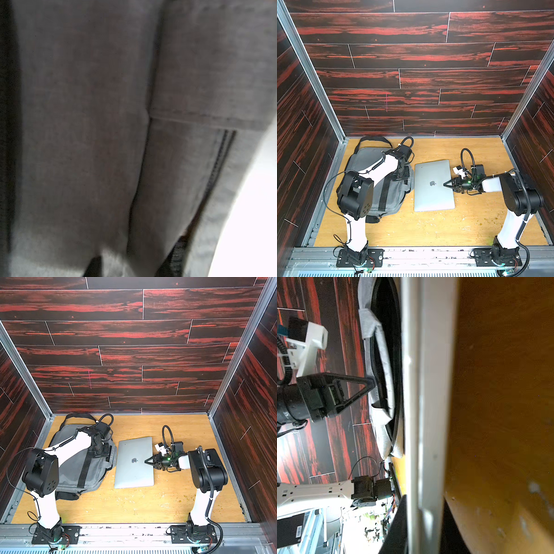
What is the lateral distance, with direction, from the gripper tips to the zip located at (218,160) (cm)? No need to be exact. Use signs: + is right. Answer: 4
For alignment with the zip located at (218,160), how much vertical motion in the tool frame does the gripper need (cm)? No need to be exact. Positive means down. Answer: -5
